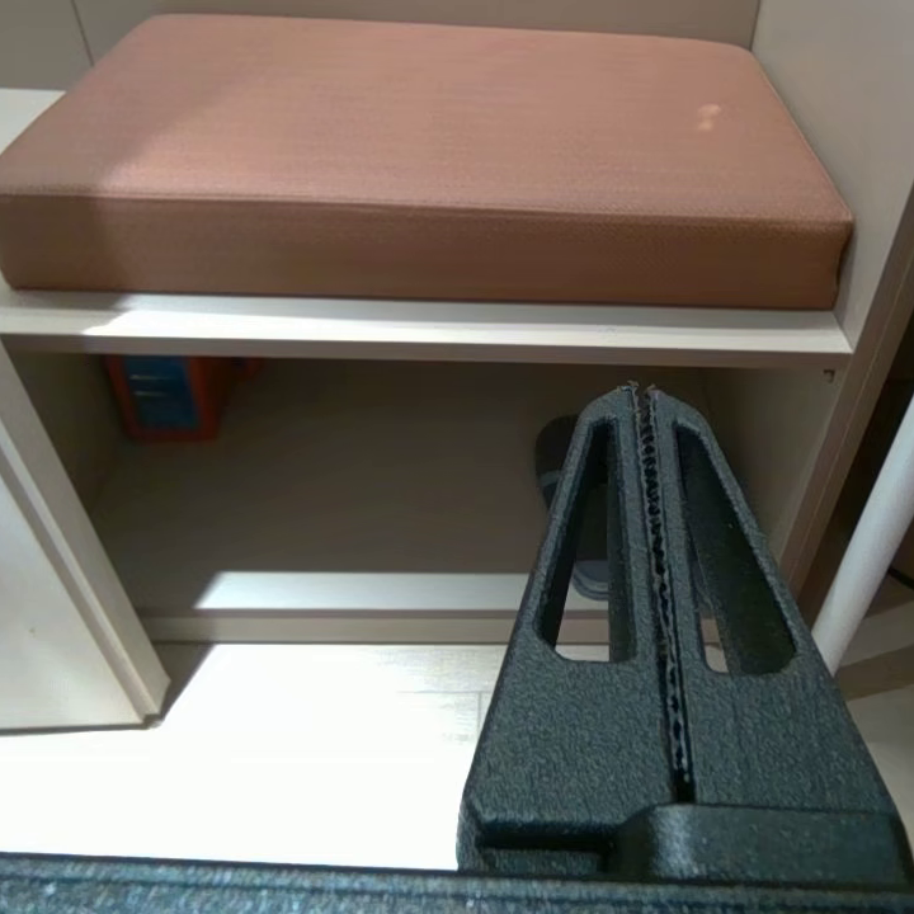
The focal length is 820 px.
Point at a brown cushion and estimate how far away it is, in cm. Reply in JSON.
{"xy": [277, 156], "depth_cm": 65.4}
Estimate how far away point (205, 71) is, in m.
0.768
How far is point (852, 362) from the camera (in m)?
0.667
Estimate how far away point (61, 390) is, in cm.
89.5
